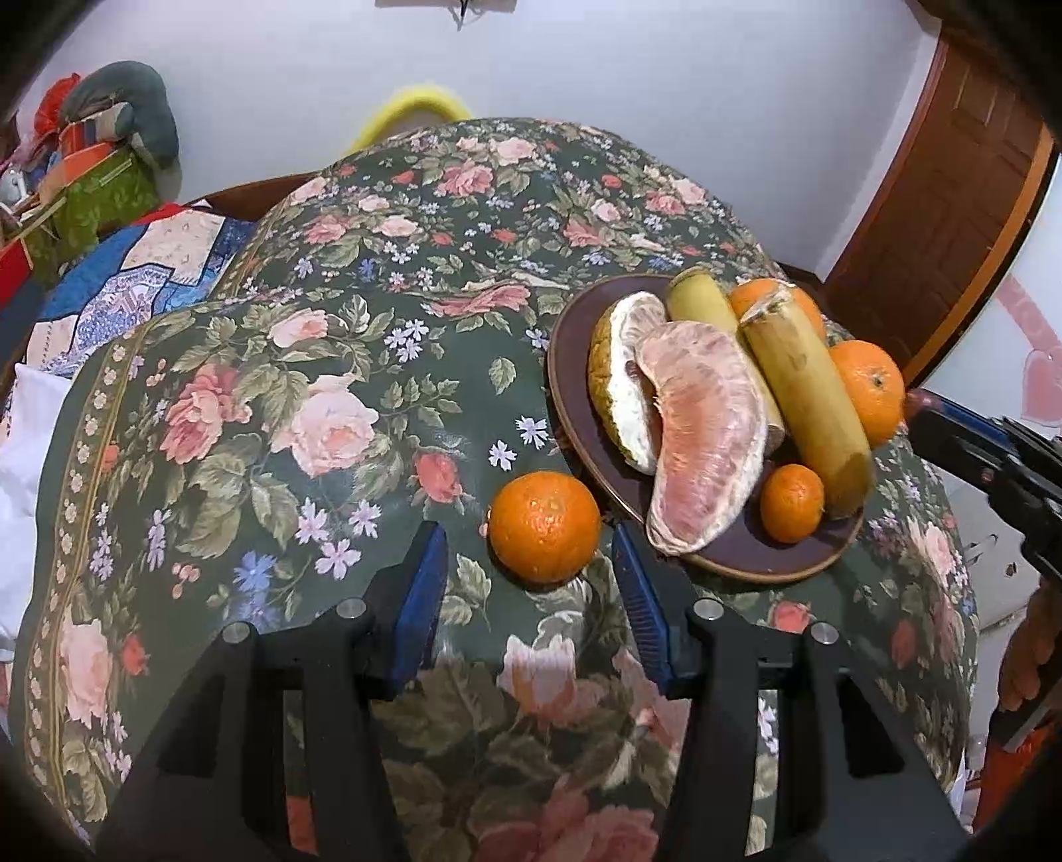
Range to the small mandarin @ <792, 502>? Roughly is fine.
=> 14 centimeters.
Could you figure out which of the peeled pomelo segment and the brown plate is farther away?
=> The brown plate.
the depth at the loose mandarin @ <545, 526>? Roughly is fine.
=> 12 centimeters.
